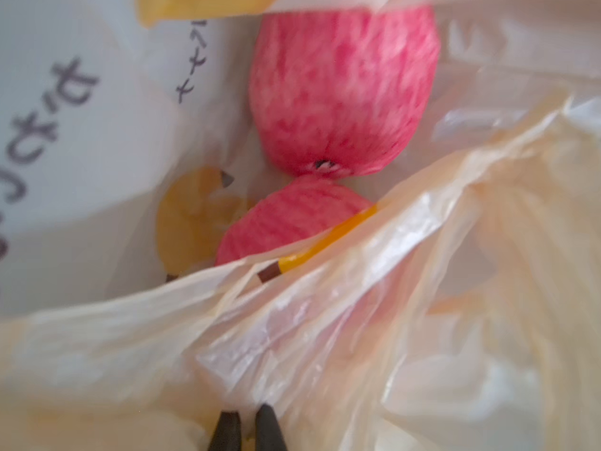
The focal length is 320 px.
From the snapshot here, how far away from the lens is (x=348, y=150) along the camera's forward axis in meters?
0.110

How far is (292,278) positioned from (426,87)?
0.068m

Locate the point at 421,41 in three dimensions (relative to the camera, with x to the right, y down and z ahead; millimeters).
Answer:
(32, -47, 97)

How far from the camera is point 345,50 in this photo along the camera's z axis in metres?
0.092

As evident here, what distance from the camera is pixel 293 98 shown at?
10.1cm

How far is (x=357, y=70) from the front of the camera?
3.71 inches

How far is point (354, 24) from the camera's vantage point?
0.292 feet

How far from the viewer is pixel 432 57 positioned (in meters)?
0.102

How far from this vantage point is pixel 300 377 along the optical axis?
0.090 m

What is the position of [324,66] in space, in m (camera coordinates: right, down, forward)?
(0.006, -0.042, 0.094)

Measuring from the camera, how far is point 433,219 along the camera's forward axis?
9.4cm

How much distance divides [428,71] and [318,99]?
0.033 m

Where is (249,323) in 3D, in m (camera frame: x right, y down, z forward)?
(-0.014, 0.025, 0.084)

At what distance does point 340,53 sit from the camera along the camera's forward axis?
9.2 centimetres
